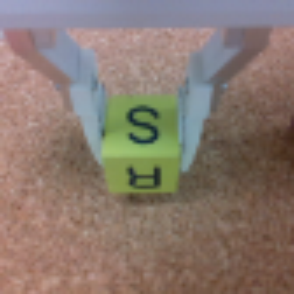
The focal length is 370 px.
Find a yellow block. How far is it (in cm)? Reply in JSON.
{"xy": [141, 152], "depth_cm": 16.8}
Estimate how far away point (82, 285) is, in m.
0.17
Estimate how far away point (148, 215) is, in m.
0.19
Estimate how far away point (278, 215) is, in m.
0.19
